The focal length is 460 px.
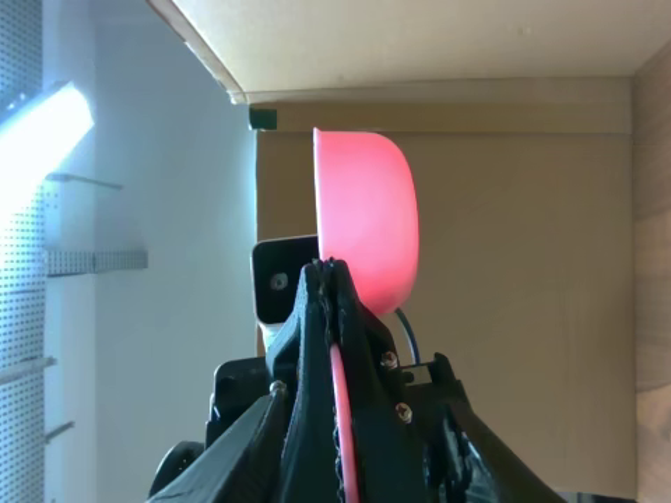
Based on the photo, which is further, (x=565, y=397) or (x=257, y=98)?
(x=257, y=98)

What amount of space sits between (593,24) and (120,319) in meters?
2.800

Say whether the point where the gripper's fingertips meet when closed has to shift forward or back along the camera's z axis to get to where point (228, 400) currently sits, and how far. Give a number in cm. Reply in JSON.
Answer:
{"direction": "forward", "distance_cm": 7.9}

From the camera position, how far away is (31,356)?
7.715 ft

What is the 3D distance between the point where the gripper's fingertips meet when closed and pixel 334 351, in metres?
0.019

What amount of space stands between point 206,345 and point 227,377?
2669 mm

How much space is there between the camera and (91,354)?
2.760 meters

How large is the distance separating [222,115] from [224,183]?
0.405 m

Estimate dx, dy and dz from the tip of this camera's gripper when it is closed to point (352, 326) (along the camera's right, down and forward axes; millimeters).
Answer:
(-1, -16, 17)

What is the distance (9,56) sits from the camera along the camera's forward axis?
226.6 centimetres

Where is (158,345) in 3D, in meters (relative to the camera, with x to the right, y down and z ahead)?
(-1.045, 0.561, 2.751)

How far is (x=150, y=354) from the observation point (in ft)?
9.044

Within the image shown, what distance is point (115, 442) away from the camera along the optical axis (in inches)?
109.14

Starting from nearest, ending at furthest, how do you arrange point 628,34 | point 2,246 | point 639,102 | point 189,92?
point 628,34 < point 639,102 < point 2,246 < point 189,92

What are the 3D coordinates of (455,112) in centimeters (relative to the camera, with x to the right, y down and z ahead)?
(23.0, -26.6, 85.4)

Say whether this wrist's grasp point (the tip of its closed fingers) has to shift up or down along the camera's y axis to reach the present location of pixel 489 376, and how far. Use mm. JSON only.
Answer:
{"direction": "down", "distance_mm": 205}

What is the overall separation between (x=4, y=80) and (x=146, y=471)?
2.241 meters

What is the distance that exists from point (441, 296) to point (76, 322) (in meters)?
2.457

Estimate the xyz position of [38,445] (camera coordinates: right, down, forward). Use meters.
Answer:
(-1.511, 0.989, 2.385)

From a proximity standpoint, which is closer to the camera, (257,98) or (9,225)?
(257,98)

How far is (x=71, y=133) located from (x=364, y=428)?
2319 millimetres

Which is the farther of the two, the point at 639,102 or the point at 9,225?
the point at 9,225

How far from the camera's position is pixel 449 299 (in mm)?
866

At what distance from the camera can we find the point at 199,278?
8.926 feet

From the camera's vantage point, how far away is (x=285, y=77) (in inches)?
33.58

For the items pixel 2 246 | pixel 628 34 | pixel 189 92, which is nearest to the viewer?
pixel 628 34

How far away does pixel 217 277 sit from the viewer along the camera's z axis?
2704mm
